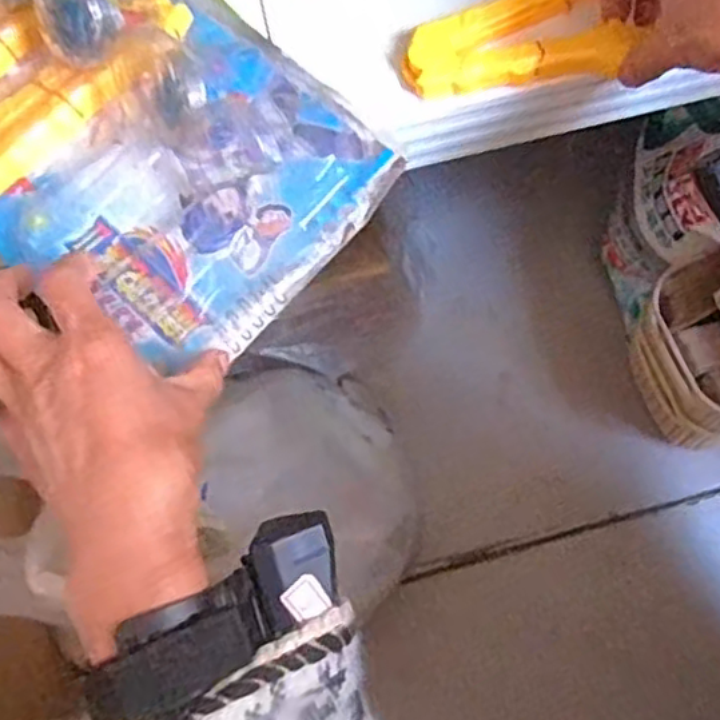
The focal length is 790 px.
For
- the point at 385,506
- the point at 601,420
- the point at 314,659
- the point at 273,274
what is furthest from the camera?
the point at 601,420

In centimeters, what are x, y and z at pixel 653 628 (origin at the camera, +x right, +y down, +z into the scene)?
(24.8, 22.5, 65.4)

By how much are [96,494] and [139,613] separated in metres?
0.047

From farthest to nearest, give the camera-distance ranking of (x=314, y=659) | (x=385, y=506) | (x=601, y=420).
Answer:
(x=601, y=420), (x=385, y=506), (x=314, y=659)

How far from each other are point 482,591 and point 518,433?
0.141 metres

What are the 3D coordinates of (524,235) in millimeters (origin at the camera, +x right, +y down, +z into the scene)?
(163, -123, 758)

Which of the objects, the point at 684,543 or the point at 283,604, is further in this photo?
the point at 684,543

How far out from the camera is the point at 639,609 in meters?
0.662

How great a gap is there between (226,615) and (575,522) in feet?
1.531

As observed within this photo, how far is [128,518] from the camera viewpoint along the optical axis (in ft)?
1.025

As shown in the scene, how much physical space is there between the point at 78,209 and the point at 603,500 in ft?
1.622

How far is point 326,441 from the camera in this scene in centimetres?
64.4

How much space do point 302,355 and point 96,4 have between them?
0.325 meters

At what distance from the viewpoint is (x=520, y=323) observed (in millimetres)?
750

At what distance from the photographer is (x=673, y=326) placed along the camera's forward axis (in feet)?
1.938

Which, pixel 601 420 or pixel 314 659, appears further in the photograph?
pixel 601 420

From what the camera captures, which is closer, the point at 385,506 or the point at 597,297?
the point at 385,506

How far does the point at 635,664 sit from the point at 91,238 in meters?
0.531

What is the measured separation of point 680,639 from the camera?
2.122 feet

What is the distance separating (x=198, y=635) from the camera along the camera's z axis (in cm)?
29.1

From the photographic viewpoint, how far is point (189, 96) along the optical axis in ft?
1.288

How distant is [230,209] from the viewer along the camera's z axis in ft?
1.384

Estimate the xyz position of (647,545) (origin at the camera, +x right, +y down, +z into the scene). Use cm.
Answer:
(25.1, 16.1, 67.4)
